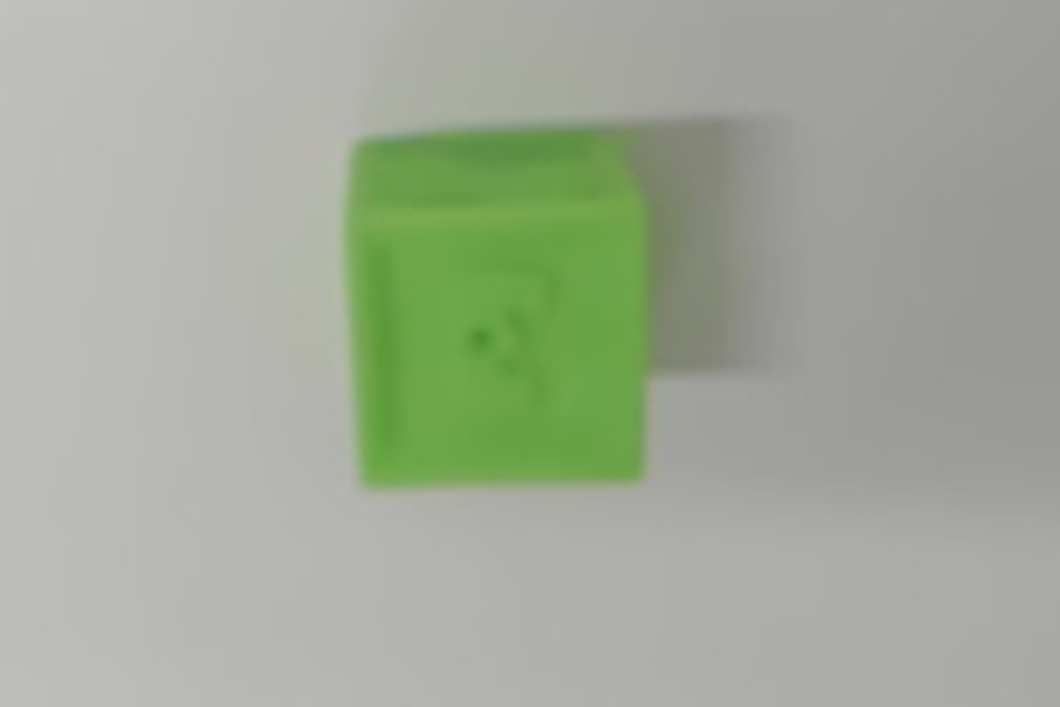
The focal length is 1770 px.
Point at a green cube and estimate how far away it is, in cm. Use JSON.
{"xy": [502, 274], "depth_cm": 31.4}
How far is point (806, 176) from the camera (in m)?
0.358
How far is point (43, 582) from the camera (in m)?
0.394
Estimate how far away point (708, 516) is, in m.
0.384
